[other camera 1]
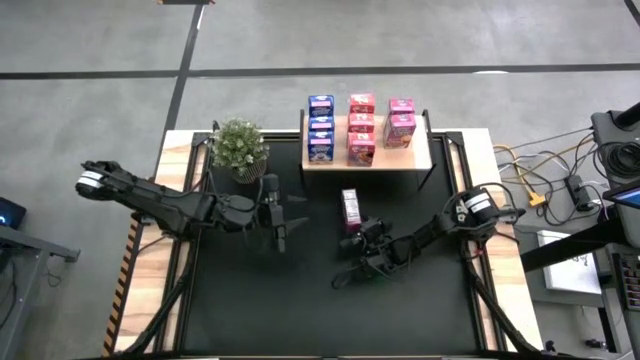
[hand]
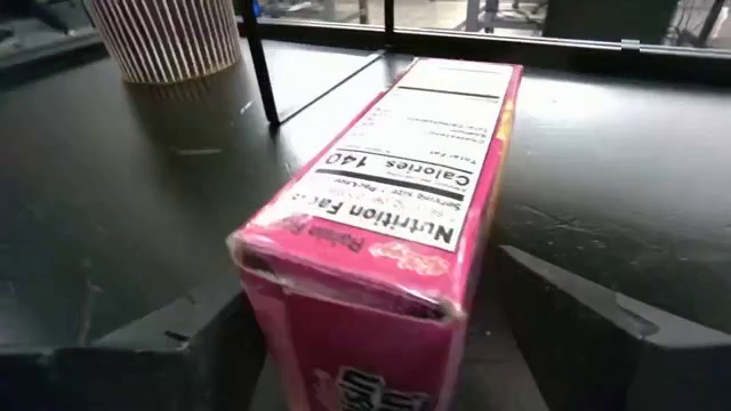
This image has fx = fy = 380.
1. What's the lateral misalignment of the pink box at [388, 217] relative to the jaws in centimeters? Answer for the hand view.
0.5 centimeters to the left
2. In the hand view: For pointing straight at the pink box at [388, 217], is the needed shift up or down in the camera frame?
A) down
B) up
B)
